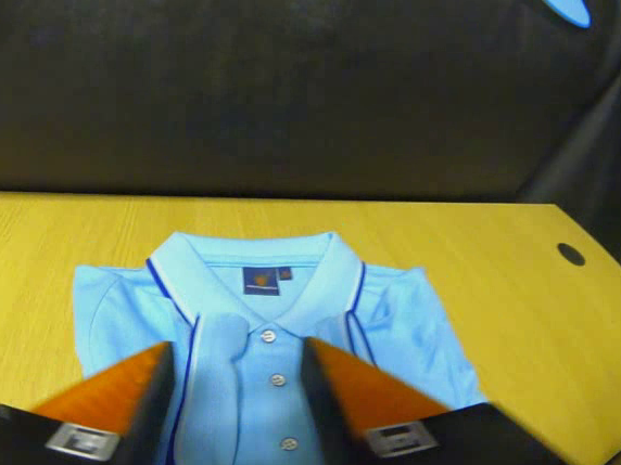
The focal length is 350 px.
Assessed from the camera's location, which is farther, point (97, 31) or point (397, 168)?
point (397, 168)

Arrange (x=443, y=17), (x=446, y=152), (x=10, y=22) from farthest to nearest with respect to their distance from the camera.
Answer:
(x=446, y=152), (x=443, y=17), (x=10, y=22)

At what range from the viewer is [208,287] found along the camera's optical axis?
232 millimetres

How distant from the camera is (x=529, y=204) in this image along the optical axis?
48.9cm

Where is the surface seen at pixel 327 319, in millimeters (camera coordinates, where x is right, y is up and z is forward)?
(13, -67, 230)

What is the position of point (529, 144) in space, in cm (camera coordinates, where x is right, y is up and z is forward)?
(30.0, 11.8, 38.3)

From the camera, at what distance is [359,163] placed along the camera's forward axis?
0.345 meters

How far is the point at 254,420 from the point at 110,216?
0.788 feet

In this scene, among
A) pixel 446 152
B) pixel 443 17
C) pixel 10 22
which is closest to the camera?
pixel 10 22

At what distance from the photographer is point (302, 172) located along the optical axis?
1.121 ft

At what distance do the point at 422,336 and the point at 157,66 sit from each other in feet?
0.987

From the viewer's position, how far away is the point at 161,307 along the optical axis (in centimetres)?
21.1

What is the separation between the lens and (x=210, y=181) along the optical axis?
325 millimetres

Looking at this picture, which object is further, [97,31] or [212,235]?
[212,235]

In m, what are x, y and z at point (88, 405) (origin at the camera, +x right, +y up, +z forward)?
(-0.065, -0.066, 0.080)

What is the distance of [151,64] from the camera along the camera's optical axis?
0.216 meters

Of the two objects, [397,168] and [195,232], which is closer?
[195,232]

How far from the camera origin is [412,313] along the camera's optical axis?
0.802 ft

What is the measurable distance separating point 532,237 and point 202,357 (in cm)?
43.8

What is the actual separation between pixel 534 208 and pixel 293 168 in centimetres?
41.8

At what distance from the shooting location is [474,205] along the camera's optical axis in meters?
0.440

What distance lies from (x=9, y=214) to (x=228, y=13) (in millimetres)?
293

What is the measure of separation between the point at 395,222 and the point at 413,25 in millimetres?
227
